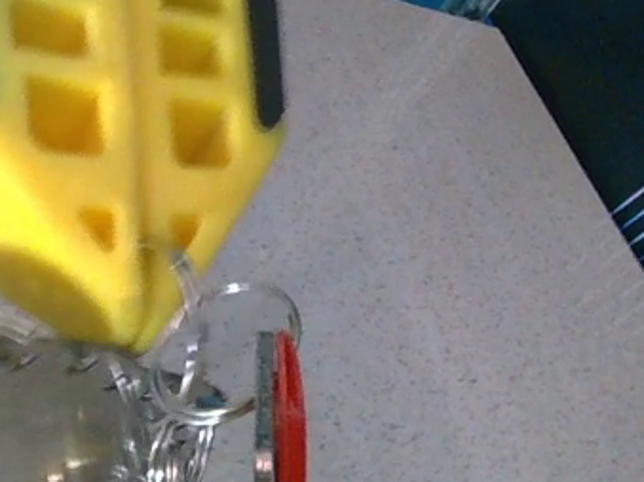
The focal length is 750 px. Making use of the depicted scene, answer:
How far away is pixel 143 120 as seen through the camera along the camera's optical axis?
0.335 ft

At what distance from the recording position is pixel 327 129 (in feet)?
1.946

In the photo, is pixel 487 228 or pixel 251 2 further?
pixel 487 228

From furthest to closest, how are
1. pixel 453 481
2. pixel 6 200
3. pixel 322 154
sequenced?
pixel 322 154 > pixel 453 481 > pixel 6 200

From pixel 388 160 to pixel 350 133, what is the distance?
0.123 feet

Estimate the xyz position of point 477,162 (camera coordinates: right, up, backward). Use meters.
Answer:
(0.138, 0.070, -0.675)

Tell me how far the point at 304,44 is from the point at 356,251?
0.223 m

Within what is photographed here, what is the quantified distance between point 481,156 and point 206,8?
0.593 meters

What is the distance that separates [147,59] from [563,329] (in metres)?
0.537

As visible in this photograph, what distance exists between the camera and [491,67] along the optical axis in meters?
0.802

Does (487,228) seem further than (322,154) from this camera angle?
Yes

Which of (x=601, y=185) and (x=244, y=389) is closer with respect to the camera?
(x=244, y=389)

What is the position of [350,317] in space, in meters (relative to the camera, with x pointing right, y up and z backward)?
(0.018, -0.050, -0.482)

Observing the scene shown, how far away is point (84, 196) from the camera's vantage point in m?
0.094

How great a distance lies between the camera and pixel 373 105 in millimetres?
646

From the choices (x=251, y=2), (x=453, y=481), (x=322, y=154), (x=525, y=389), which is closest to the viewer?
(x=251, y=2)

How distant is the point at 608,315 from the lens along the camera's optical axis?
0.631m

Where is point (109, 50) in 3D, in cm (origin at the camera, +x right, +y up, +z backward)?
(-2.9, 2.6, -9.9)

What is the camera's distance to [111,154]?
9.7cm

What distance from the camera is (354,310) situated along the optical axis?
489 mm

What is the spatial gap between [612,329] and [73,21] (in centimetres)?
59.8

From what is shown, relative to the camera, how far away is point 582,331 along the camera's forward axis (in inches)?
23.61

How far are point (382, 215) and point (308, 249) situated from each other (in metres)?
0.086
